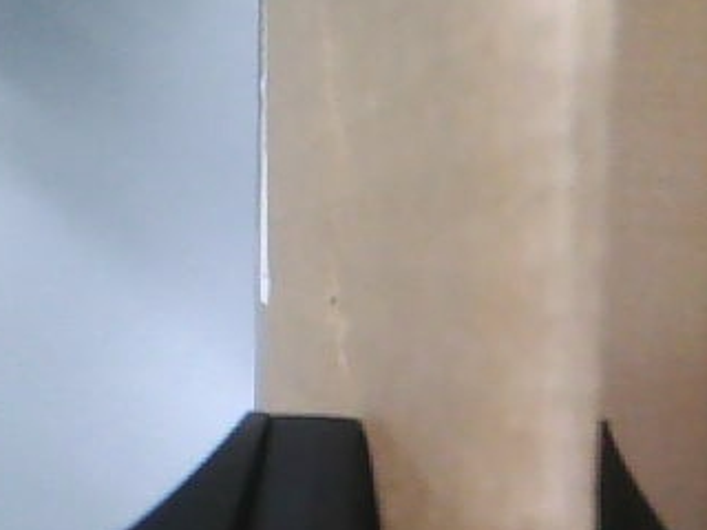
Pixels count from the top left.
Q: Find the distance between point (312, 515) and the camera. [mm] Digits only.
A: 94
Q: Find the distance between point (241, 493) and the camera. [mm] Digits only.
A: 94
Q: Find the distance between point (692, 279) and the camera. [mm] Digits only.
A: 335
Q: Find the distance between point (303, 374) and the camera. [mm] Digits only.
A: 160
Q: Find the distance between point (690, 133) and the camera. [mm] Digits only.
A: 336
